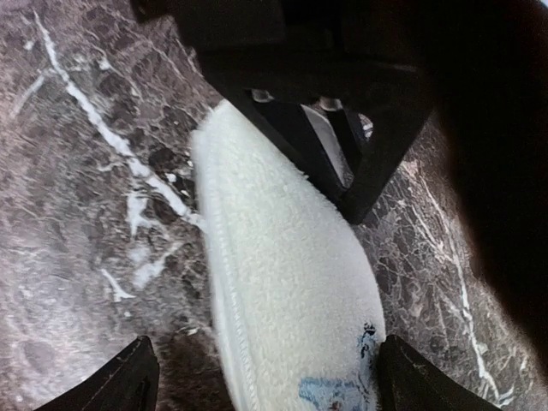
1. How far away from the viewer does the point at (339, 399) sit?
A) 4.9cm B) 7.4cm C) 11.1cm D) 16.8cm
B)
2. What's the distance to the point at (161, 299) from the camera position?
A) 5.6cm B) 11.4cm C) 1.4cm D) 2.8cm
B)
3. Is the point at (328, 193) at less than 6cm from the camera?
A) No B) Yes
A)
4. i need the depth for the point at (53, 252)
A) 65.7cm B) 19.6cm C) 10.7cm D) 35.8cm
C)
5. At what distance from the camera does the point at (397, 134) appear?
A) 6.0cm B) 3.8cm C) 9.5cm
A)
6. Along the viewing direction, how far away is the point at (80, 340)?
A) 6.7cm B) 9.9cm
B)
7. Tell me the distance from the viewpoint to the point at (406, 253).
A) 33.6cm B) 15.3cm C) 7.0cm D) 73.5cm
B)
